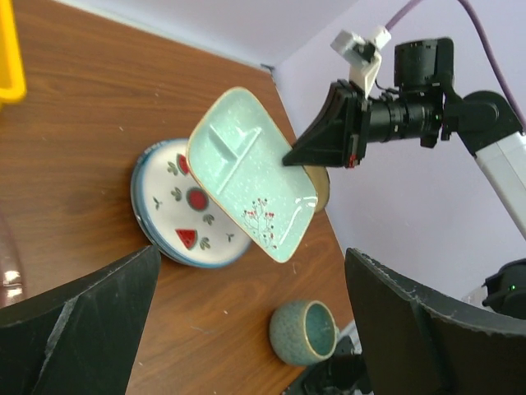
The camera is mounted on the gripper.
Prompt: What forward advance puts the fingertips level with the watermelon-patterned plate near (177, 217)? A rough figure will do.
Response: Around 8 in forward.

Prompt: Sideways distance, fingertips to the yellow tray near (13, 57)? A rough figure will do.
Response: Should be 11 in to the left.

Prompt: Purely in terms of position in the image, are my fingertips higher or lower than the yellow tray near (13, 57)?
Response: In the image, the fingertips appear lower than the yellow tray near (13, 57).

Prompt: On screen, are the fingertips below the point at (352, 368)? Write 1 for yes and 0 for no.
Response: 0.

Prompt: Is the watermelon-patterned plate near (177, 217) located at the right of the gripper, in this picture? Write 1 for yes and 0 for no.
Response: 0

